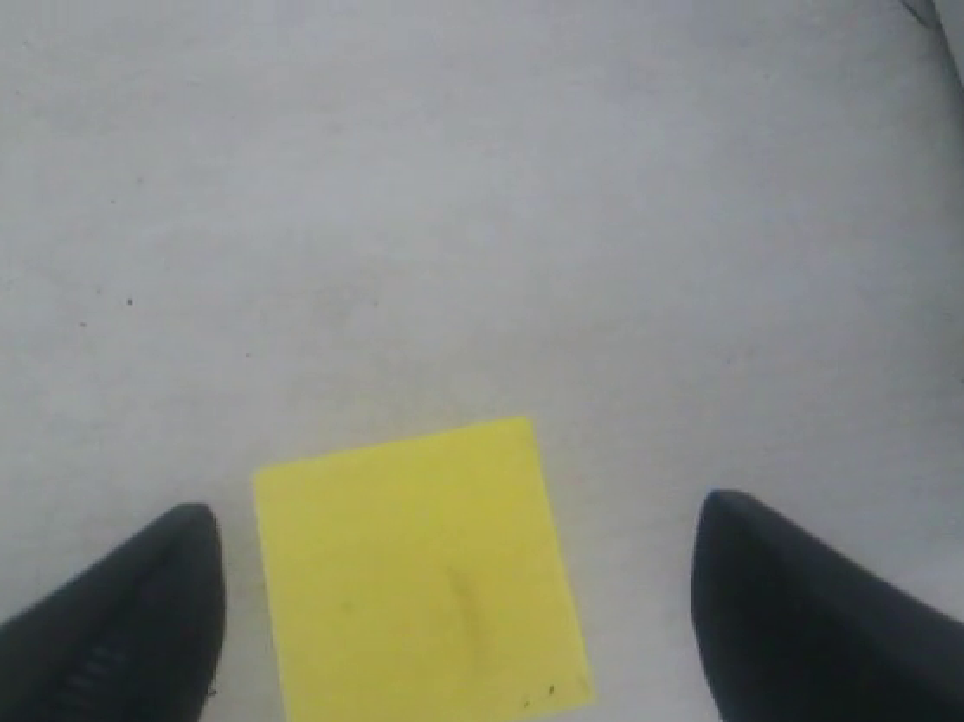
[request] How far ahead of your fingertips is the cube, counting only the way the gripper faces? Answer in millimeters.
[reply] 40
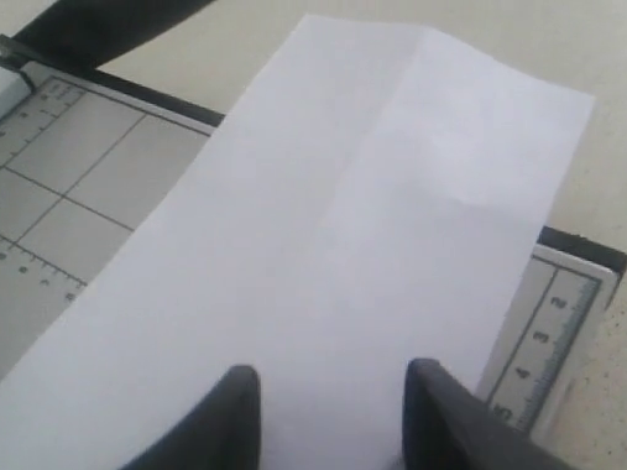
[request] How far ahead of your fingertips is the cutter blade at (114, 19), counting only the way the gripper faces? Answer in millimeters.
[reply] 99
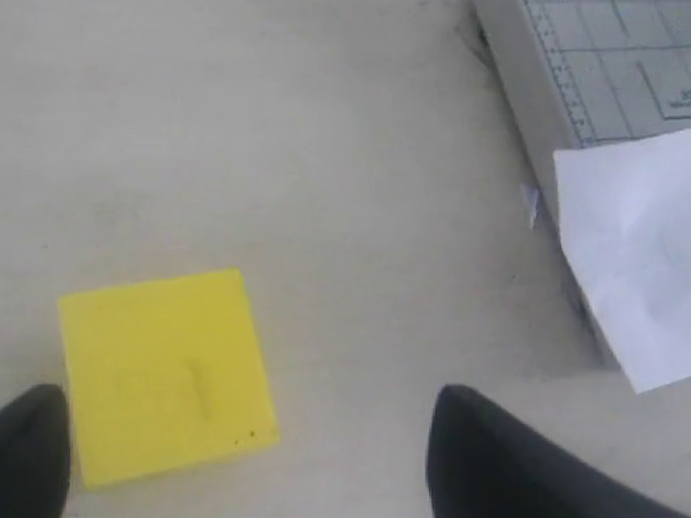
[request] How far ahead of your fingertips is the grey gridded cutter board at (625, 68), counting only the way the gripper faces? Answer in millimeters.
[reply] 236
